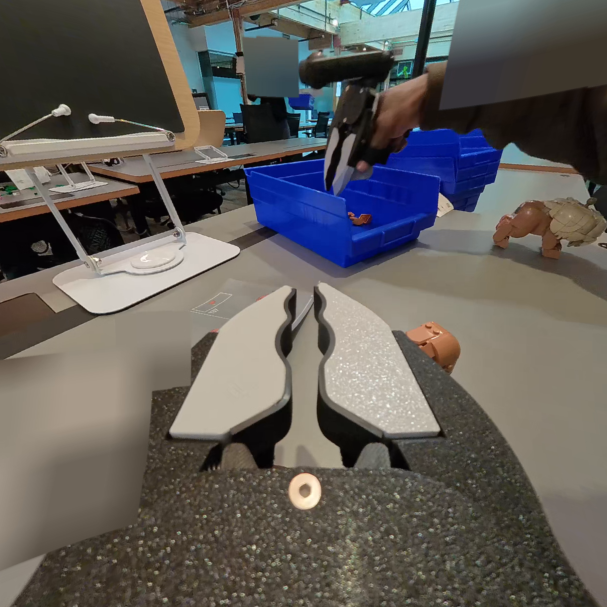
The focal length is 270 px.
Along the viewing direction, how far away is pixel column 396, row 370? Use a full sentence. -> In camera coordinates, pixel column 396, row 370 has a depth of 7.9 centimetres.
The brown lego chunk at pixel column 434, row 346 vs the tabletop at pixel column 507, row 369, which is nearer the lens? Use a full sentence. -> The nearer to the camera, of the brown lego chunk at pixel column 434, row 346 and the tabletop at pixel column 507, row 369, is the brown lego chunk.
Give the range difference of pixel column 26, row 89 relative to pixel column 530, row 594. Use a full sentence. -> From the camera, pixel column 26, row 89 is more distant than pixel column 530, row 594 by 26.2 centimetres.
